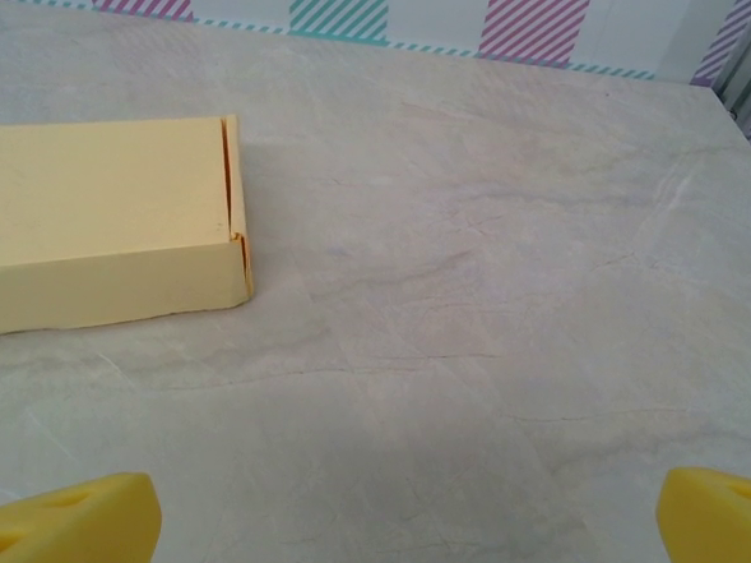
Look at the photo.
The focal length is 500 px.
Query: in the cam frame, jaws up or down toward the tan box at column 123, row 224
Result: Go up.
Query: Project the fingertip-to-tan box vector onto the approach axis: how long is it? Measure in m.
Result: Something like 0.138 m.
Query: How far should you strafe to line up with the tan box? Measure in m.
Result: Roughly 0.120 m left.
